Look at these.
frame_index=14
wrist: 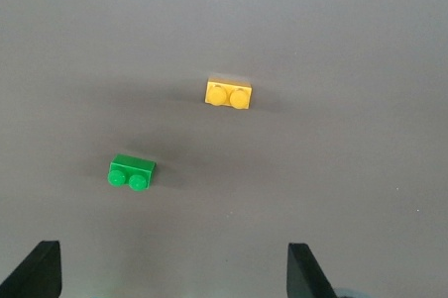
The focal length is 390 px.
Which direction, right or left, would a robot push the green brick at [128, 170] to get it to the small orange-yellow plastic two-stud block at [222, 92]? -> right
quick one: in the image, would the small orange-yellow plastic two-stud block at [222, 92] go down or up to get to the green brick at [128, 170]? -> down
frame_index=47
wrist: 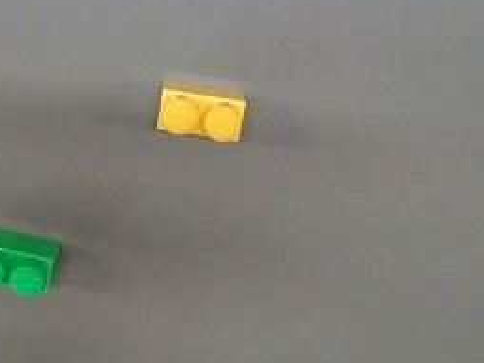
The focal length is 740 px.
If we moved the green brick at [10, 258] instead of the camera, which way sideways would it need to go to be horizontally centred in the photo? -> right
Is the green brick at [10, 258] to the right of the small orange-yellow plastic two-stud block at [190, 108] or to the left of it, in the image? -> left
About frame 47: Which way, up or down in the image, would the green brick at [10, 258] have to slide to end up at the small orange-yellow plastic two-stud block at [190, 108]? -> up
